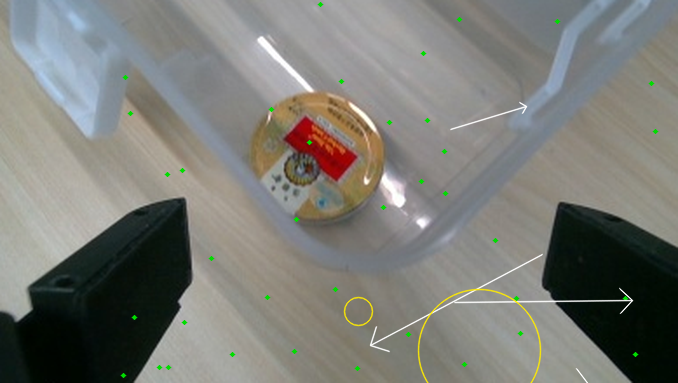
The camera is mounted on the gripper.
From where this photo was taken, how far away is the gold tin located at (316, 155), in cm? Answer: Roughly 20.7 centimetres
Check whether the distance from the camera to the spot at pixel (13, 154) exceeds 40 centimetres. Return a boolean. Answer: False
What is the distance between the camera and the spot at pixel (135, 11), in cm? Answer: Roughly 23.8 centimetres
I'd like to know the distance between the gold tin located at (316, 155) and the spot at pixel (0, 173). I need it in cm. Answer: Roughly 17.8 centimetres
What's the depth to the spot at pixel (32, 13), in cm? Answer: Roughly 16.1 centimetres
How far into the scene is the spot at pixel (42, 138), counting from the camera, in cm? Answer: Roughly 21.3 centimetres
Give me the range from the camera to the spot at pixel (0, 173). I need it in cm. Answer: Roughly 20.6 centimetres
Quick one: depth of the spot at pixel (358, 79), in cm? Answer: Roughly 23.8 centimetres
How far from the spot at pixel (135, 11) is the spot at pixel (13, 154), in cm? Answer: Roughly 11.4 centimetres
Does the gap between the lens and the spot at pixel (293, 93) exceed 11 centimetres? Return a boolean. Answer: True
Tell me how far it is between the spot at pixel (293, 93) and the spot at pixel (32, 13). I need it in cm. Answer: Roughly 13.0 centimetres
